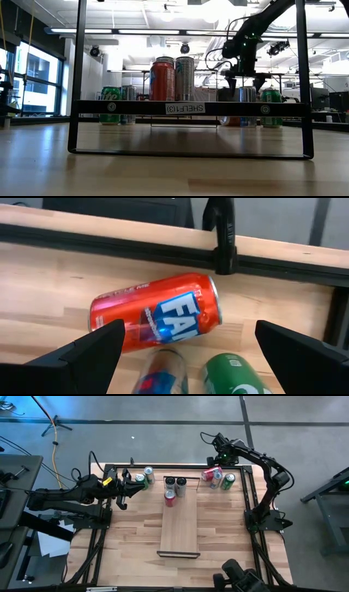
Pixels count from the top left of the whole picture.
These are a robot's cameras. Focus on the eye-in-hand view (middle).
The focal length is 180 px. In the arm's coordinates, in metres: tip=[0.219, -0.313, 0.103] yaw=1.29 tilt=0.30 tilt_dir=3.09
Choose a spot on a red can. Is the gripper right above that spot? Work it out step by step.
Red can: at (158, 314)
Going straight down, the gripper lands at: (193, 316)
Error right in the picture ≈ -0.028 m
Error up in the picture ≈ 0.000 m
Picture right, in the arm's axes = (cos(yaw), sin(yaw)) = (cos(1.29), sin(1.29)) = (0.277, 0.961)
Picture up, in the arm's axes = (-sin(yaw), cos(yaw)) = (-0.961, 0.277)
Move = error right × picture right + error up × picture up = -0.028 × (0.277, 0.961) + 0.000 × (-0.961, 0.277) = (-0.008, -0.027) m
New position = tip + move = (0.219, -0.313) + (-0.008, -0.027) = (0.211, -0.340) m
Length of the move = √((-0.008)² + (-0.027)²) = 0.028 m
Lined up (within 0.02 m)? 0.028 ≥ 0.02, so no
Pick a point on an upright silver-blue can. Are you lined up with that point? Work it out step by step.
Upright silver-blue can: at (161, 372)
Going straight down, the gripper lands at: (193, 316)
Error right in the picture ≈ -0.030 m
Error up in the picture ≈ -0.055 m
Picture right, in the arm's axes = (cos(yaw), sin(yaw)) = (cos(1.29), sin(1.29)) = (0.277, 0.961)
Picture up, in the arm's axes = (-sin(yaw), cos(yaw)) = (-0.961, 0.277)
Move = error right × picture right + error up × picture up = -0.030 × (0.277, 0.961) + (-0.055) × (-0.961, 0.277) = (0.045, -0.044) m
New position = tip + move = (0.219, -0.313) + (0.045, -0.044) = (0.264, -0.357) m
Length of the move = √(0.045² + (-0.044)²) = 0.063 m
Lined up (within 0.02 m)? 0.063 ≥ 0.02, so no
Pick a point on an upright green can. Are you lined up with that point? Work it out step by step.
Upright green can: at (234, 375)
Going straight down, the gripper lands at: (193, 316)
Error right in the picture ≈ 0.040 m
Error up in the picture ≈ -0.061 m
Picture right, in the arm's axes = (cos(yaw), sin(yaw)) = (cos(1.29), sin(1.29)) = (0.277, 0.961)
Picture up, in the arm's axes = (-sin(yaw), cos(yaw)) = (-0.961, 0.277)
Move = error right × picture right + error up × picture up = 0.040 × (0.277, 0.961) + (-0.061) × (-0.961, 0.277) = (0.070, 0.022) m
New position = tip + move = (0.219, -0.313) + (0.070, 0.022) = (0.289, -0.291) m
Length of the move = √(0.070² + 0.022²) = 0.073 m
Lined up (within 0.02 m)? 0.073 ≥ 0.02, so no
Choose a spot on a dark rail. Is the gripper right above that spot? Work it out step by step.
Dark rail: at (164, 250)
Going straight down, the gripper lands at: (193, 316)
Error right in the picture ≈ -0.033 m
Error up in the picture ≈ 0.063 m
Picture right, in the arm's axes = (cos(yaw), sin(yaw)) = (cos(1.29), sin(1.29)) = (0.277, 0.961)
Picture up, in the arm's axes = (-sin(yaw), cos(yaw)) = (-0.961, 0.277)
Move = error right × picture right + error up × picture up = -0.033 × (0.277, 0.961) + 0.063 × (-0.961, 0.277) = (-0.070, -0.014) m
New position = tip + move = (0.219, -0.313) + (-0.070, -0.014) = (0.149, -0.327) m
Length of the move = √((-0.070)² + (-0.014)²) = 0.071 m
Lined up (within 0.02 m)? 0.071 ≥ 0.02, so no
